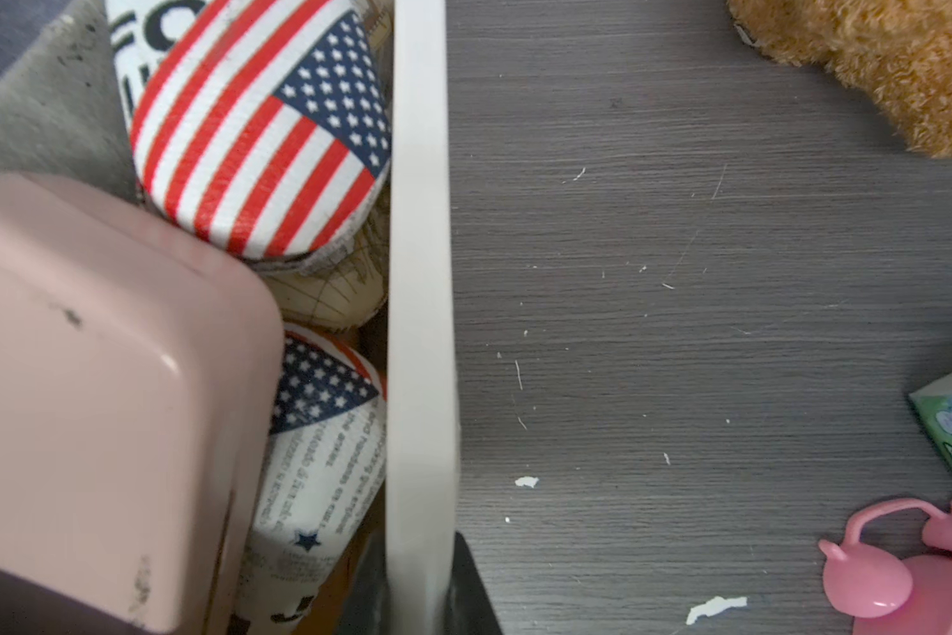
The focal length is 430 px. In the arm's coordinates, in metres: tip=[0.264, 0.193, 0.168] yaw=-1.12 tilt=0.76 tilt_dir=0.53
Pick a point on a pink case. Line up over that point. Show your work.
Pink case: at (84, 384)
Spot straight below the gripper: (424, 551)
Offset right in the image ≈ -0.059 m
Offset up in the image ≈ 0.030 m
Image right, in the arm's axes = (cos(yaw), sin(yaw)) = (cos(-1.12), sin(-1.12)) = (0.436, -0.900)
Image up, in the arm's axes = (-sin(yaw), cos(yaw)) = (0.900, 0.436)
Move = offset right × image right + offset up × image up = -0.059 × (0.436, -0.900) + 0.030 × (0.900, 0.436) = (0.001, 0.066) m
Target = tip + move = (0.264, 0.193) + (0.001, 0.066) = (0.265, 0.259) m
Length of the move = √(0.001² + 0.066²) = 0.066 m
Lined up to begin with (within 0.02 m)? 0.066 ≥ 0.02, so no
